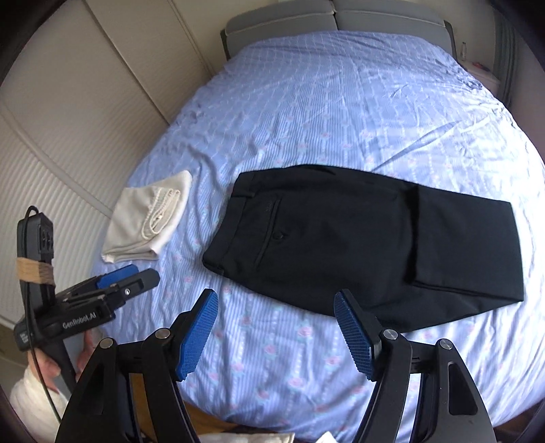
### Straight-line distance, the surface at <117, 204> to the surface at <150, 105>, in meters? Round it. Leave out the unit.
1.11

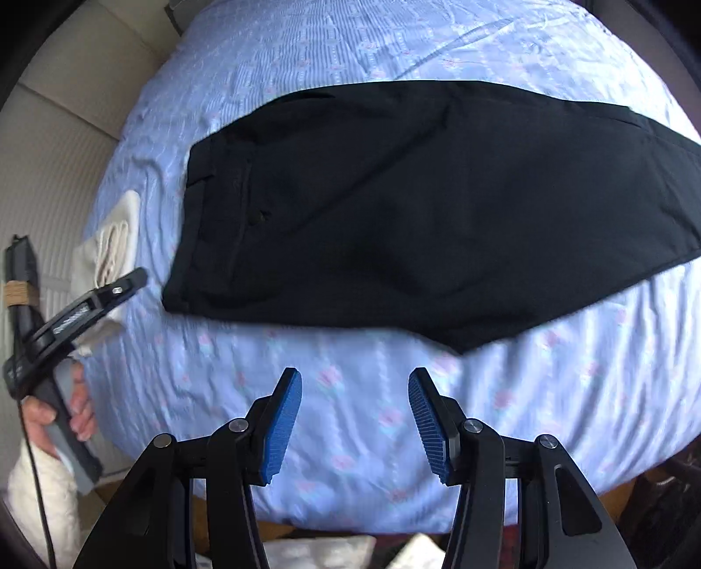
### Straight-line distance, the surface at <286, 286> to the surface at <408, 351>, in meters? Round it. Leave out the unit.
0.12

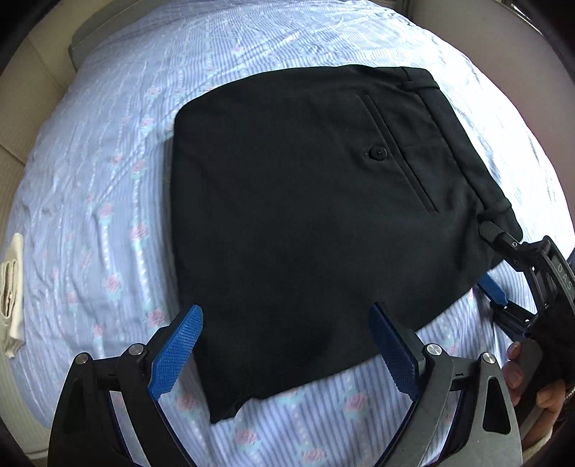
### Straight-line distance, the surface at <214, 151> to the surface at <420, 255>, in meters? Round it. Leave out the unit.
0.18

